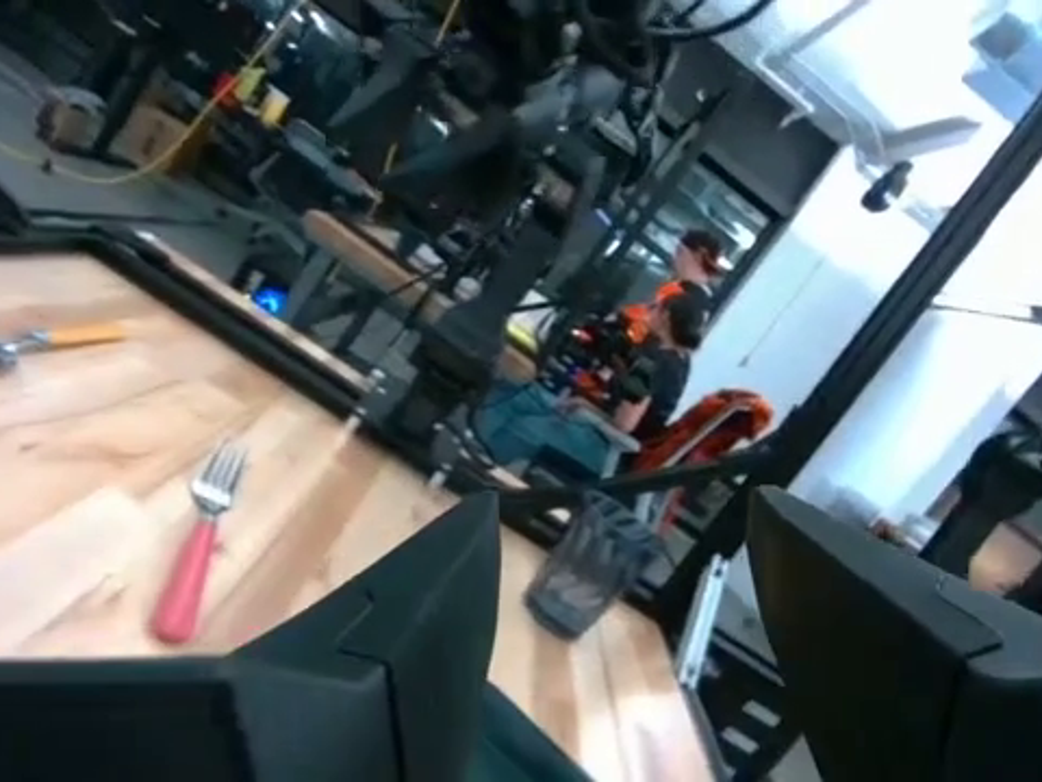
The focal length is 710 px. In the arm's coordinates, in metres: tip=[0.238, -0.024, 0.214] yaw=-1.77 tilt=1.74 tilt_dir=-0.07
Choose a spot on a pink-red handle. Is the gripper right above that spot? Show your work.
Pink-red handle: pixel (183, 596)
Spot straight below the gripper: below the picture
Offset right in the picture ≈ -0.098 m
Offset up in the picture ≈ 0.254 m
Picture right, in the arm's axes = (cos(yaw), sin(yaw)) = (cos(-1.77), sin(-1.77)) = (-0.198, -0.980)
Picture up, in the arm's axes = (-sin(yaw), cos(yaw)) = (0.980, -0.198)
Move = offset right × picture right + offset up × picture up = -0.098 × (-0.198, -0.980) + 0.254 × (0.980, -0.198) = (0.268, 0.046) m
Goal = tip + move = (0.238, -0.024) + (0.268, 0.046) = (0.506, 0.022) m
Distance to move = √(0.268² + 0.046²) = 0.272 m
Lined up (within 0.02 m)? 0.272 ≥ 0.02, so no
